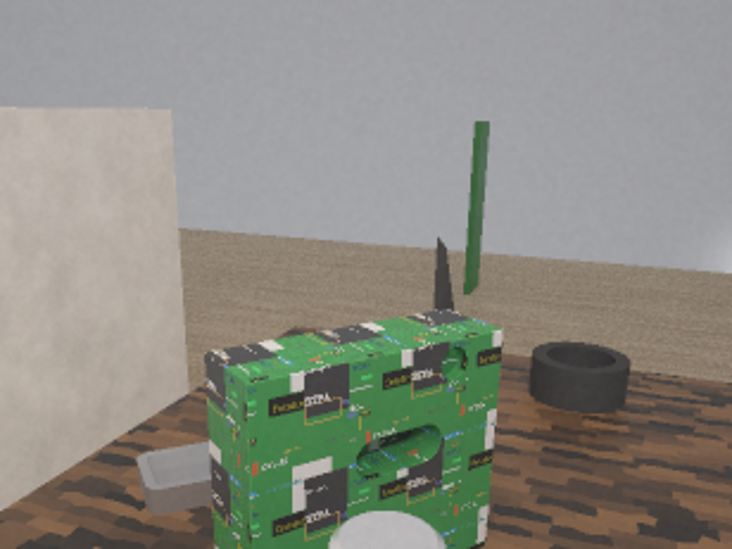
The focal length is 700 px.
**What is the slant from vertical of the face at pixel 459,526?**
0°.

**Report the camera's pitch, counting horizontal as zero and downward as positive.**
13°.

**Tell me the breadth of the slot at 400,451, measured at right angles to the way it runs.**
1 inch.

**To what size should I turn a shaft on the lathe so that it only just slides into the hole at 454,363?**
1 inch.

